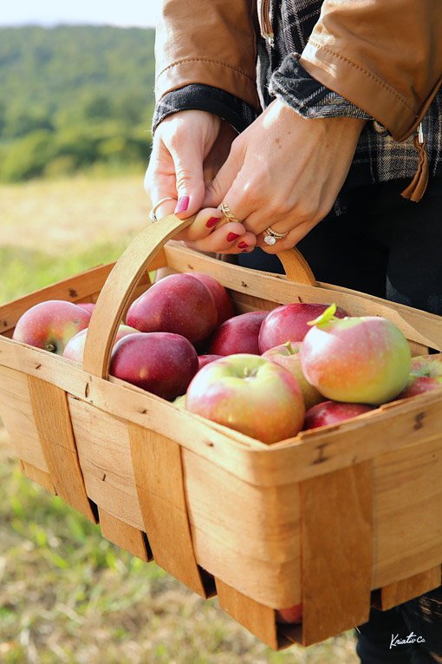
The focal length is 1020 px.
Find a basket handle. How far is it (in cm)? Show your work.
Position in the image: (133, 275)
Edges: (90, 318), (296, 249)
Span in the image = sqrt((296 - 90)^2 + (318 - 249)^2) = 217 px
True span: about 16.4 cm
Distance = focal length * true span / span in the image = 1020 * 16.4 / 217 = 77.1 cm
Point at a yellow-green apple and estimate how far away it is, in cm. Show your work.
Position in the image: (248, 397)
Edges: (191, 380), (303, 413)
Span in the image = sqrt((303 - 191)^2 + (413 - 380)^2) = 117 px
True span: about 8.0 cm
Distance = focal length * true span / span in the image = 1020 * 8.0 / 117 = 69.7 cm
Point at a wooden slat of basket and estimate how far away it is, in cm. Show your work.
Position in the image: (342, 549)
Edges: (327, 638), (344, 468)
Span in the image = sqrt((344 - 327)^2 + (638 - 468)^2) = 171 px
True span: about 11.2 cm
Distance = focal length * true span / span in the image = 1020 * 11.2 / 171 = 66.8 cm
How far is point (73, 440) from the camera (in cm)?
80.2
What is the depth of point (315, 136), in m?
0.795
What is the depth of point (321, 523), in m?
0.655
